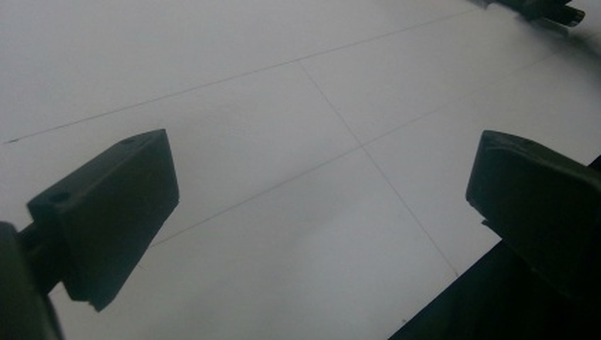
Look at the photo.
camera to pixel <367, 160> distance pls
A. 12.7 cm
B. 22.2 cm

B. 22.2 cm

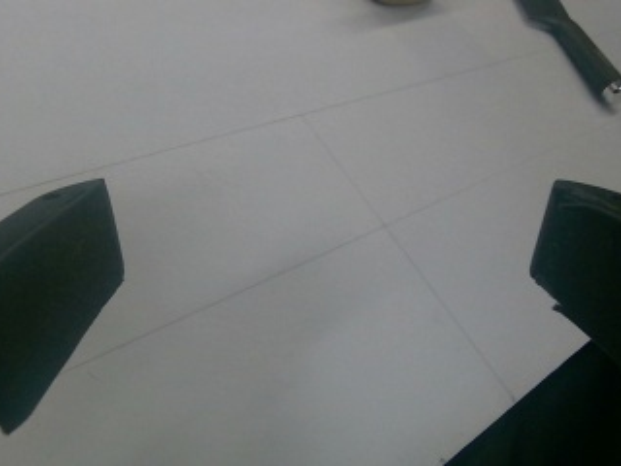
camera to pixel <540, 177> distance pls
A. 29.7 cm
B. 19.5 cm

A. 29.7 cm

